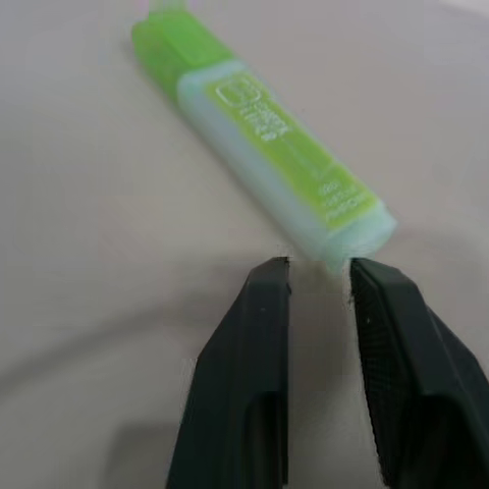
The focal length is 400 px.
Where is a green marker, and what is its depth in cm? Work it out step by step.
Position in the image: (264, 138)
Edge pixels: (228, 165), (284, 109)
Apparent size = √((284 − 228)² + (165 − 109)²) = 79 px
Physical size ≈ 2.4 cm
Distance from the camera = focal length × physical size ÷ apparent size = 400 × 2.4 ÷ 79 = 12.2 cm
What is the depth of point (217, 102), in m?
0.121
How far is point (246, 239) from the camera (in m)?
0.115
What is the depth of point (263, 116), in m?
0.119
